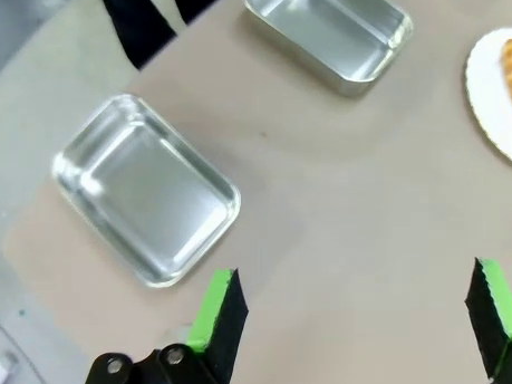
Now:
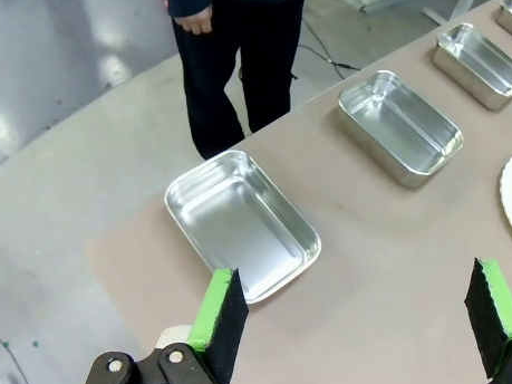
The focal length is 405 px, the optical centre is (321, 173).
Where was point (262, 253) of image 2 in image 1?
[181, 211]
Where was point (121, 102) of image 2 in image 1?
[54, 35]
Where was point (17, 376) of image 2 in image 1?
[13, 351]
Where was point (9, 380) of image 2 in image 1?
[7, 357]
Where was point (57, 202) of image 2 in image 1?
[11, 159]
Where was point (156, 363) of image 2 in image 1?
on the gripper
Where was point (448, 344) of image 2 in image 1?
[417, 286]
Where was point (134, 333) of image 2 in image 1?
[64, 329]
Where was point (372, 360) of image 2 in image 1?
[326, 318]
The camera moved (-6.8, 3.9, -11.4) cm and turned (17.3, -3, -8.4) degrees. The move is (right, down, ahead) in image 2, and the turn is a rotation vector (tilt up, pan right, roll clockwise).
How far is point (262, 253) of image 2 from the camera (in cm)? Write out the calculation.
Same point in image 1: (181, 211)
Lens distortion: too large to triangulate
Depth ≈ 50.3 cm
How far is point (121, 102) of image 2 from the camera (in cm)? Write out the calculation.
Same point in image 1: (54, 35)
Lens distortion: too large to triangulate
Depth ≈ 169.8 cm
